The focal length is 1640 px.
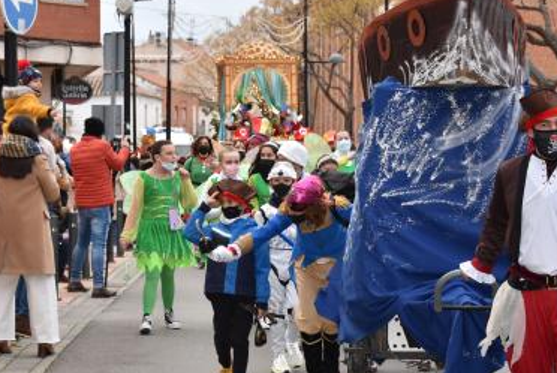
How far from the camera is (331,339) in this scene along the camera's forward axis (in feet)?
35.9

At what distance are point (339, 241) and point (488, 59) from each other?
7.10ft

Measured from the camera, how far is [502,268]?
9106 millimetres

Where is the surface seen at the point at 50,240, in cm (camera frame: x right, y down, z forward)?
(-181, 43, 1298)

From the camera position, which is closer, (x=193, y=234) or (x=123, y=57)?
(x=193, y=234)

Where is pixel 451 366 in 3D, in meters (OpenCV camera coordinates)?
(0.91, 0.95, 8.71)

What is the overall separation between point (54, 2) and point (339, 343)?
2319cm

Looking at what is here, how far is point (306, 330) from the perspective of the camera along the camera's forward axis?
1082 centimetres

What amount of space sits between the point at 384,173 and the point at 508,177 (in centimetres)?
135

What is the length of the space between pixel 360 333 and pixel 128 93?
866 inches

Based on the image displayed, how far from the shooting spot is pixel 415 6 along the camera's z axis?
906 centimetres

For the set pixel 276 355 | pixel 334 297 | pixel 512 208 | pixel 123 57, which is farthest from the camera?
pixel 123 57

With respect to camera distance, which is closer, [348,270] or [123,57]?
[348,270]

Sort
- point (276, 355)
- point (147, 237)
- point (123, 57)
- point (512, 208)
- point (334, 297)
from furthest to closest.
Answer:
point (123, 57), point (147, 237), point (276, 355), point (334, 297), point (512, 208)

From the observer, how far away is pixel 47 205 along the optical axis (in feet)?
43.2

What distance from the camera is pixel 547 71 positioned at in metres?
64.8

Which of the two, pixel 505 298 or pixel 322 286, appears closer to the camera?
pixel 505 298

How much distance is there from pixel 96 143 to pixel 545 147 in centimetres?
1127

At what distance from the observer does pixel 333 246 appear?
35.2 ft

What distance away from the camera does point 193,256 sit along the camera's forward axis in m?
15.7

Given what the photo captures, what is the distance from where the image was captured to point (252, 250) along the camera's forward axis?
10.8m

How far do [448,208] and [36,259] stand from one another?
4428 mm

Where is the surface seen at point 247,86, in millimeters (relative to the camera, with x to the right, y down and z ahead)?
(-863, -2820, 46147)
